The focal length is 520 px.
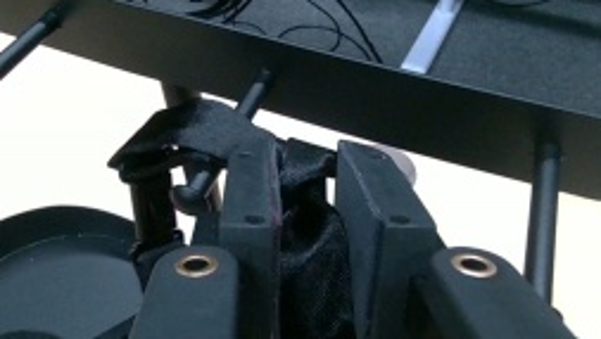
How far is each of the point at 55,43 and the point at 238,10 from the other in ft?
5.111

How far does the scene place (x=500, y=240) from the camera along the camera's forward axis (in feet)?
1.029

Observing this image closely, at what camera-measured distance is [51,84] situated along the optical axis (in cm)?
41.3

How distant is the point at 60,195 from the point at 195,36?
254 mm

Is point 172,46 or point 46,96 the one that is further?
point 46,96

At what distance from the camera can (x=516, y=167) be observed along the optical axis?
4.84 inches

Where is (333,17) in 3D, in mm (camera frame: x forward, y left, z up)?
(1601, -99, 469)

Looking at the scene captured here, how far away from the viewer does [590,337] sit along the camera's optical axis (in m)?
0.276

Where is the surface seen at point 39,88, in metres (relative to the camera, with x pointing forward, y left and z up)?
(0.408, 0.215, 0.066)

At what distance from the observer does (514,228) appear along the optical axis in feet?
1.050

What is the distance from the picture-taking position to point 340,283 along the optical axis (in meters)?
0.092

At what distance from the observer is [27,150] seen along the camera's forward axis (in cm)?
36.3

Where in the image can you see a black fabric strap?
(312, 240)

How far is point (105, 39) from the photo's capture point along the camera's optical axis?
141mm

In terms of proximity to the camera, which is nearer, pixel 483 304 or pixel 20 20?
pixel 483 304

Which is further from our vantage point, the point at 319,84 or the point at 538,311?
the point at 319,84

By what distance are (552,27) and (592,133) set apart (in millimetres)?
1640

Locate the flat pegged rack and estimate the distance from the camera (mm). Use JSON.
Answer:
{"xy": [424, 107], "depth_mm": 119}
